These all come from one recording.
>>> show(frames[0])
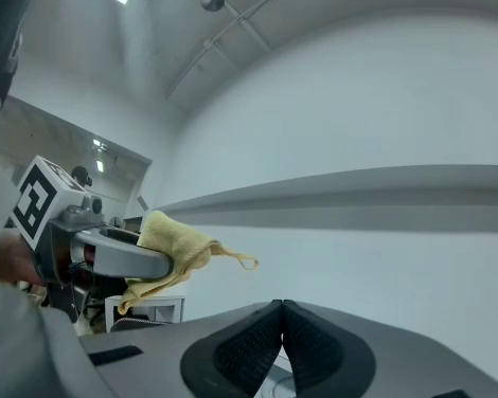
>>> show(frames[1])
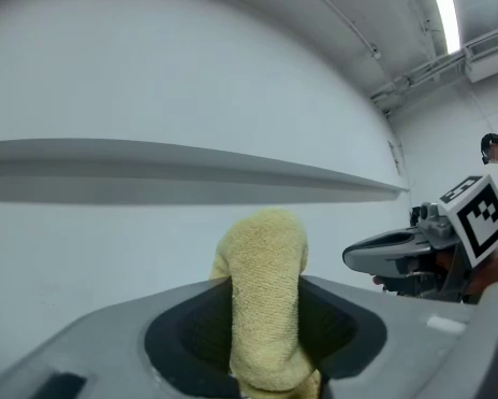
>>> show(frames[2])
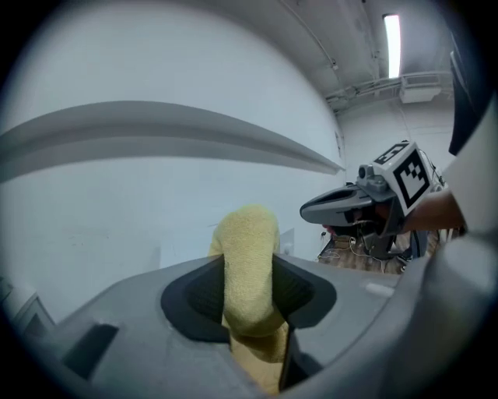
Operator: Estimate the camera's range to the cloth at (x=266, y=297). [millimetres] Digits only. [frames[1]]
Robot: 90
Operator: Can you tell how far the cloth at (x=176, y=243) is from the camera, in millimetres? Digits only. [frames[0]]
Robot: 157
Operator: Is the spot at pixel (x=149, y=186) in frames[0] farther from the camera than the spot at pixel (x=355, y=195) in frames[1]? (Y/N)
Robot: Y
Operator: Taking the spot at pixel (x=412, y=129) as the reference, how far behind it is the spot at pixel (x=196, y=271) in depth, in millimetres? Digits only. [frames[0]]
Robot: 781
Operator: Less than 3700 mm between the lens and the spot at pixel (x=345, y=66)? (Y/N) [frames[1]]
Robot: Y
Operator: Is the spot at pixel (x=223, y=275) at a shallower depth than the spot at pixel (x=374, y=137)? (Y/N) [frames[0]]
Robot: N
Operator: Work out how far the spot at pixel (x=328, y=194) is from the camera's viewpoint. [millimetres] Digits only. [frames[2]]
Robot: 184
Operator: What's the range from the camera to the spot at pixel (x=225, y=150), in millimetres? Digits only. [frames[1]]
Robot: 531
